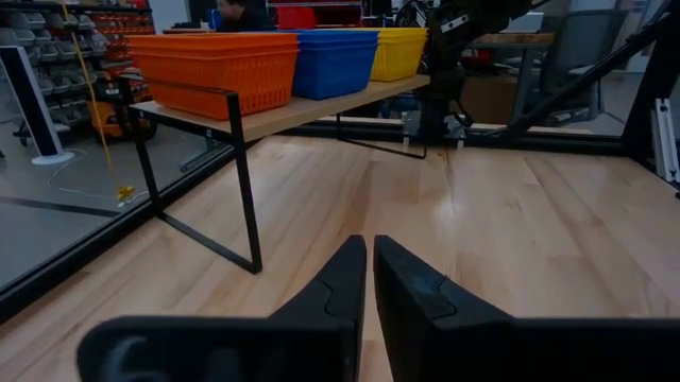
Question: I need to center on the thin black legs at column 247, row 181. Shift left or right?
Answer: Left

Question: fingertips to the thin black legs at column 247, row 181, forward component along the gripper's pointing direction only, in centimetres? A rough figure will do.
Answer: Around 20 cm

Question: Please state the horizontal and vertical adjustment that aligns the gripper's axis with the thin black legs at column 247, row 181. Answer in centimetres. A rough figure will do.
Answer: 10 cm left, 4 cm down

